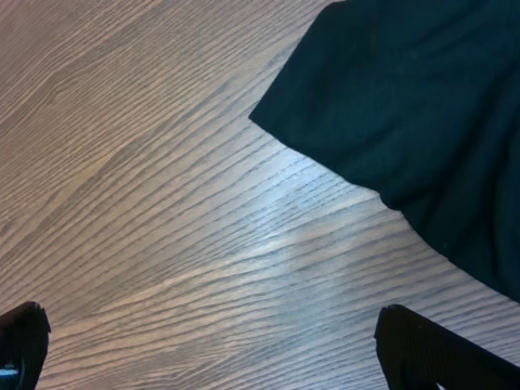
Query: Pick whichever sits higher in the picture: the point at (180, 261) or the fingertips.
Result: In the picture, the point at (180, 261) appears higher than the fingertips.
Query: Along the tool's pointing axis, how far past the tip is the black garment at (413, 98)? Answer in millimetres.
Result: About 145 millimeters, forward only.
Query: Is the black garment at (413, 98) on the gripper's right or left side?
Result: It's right for the black garment at (413, 98).
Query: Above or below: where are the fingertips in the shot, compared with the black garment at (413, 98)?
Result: The fingertips appear below the black garment at (413, 98) in the shot.
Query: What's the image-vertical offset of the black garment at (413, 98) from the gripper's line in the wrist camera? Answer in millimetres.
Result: 36 millimeters up in the tool frame.
